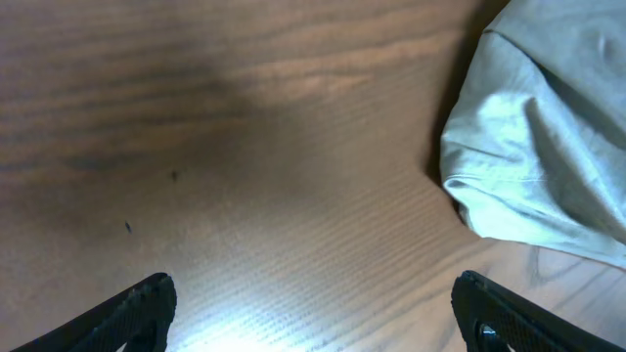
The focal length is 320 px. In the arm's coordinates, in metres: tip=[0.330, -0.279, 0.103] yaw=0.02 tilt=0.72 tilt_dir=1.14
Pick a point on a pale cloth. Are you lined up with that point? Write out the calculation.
Pale cloth: pixel (533, 138)
Going straight down, the gripper lands at: (249, 260)
Error right in the picture ≈ 0.209 m
Error up in the picture ≈ 0.091 m
Picture right, in the arm's axes = (cos(yaw), sin(yaw)) = (cos(0.02), sin(0.02)) = (1.000, 0.020)
Picture up, in the arm's axes = (-sin(yaw), cos(yaw)) = (-0.020, 1.000)
Move = error right · picture right + error up · picture up = 0.209 · (1.000, 0.020) + 0.091 · (-0.020, 1.000) = (0.207, 0.095) m
Target = tip + move = (0.330, -0.279) + (0.207, 0.095) = (0.537, -0.184) m
Distance to move = √(0.207² + 0.095²) = 0.228 m
Lined up (within 0.02 m)? 0.228 ≥ 0.02, so no
